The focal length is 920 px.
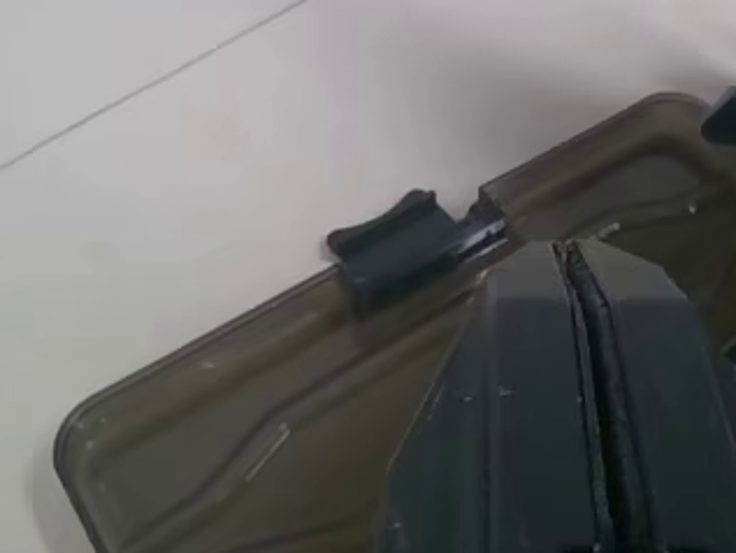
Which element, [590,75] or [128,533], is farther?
[590,75]

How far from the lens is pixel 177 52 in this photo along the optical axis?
317mm

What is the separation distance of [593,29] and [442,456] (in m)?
0.276

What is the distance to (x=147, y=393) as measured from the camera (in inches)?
9.03

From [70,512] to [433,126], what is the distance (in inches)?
5.87

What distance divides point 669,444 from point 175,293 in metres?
0.205

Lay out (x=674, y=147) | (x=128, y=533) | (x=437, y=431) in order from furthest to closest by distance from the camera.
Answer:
(x=674, y=147) > (x=128, y=533) > (x=437, y=431)

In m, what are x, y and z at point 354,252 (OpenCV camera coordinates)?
(-0.003, -0.007, 0.248)

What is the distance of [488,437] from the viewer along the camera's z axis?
0.065 metres

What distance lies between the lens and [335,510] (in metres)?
0.210

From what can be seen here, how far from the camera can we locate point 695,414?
0.065 m

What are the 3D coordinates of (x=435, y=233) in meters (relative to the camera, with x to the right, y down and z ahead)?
(0.019, -0.012, 0.250)

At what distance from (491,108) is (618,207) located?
0.195 ft

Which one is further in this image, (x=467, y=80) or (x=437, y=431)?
(x=467, y=80)

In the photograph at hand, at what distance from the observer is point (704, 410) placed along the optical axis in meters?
0.065

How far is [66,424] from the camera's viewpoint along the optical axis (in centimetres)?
22.8

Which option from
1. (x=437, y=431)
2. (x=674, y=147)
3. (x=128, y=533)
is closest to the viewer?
(x=437, y=431)

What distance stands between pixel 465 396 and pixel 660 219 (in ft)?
0.650

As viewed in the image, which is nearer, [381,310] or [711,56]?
[381,310]

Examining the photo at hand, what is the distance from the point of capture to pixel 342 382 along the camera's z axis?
23.0 cm

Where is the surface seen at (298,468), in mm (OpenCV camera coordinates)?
(-15, 44, 216)

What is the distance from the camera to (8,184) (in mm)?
284

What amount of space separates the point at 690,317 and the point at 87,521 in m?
0.170
